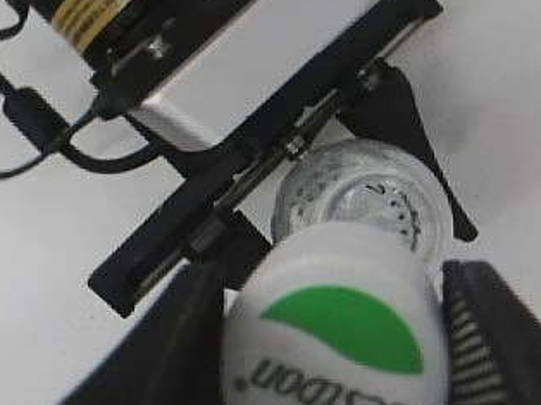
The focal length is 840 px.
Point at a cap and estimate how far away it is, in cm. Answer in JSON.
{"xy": [333, 354], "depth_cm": 10.6}
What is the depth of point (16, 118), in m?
0.319
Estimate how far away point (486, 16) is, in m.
0.383
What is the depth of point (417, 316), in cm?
10.6
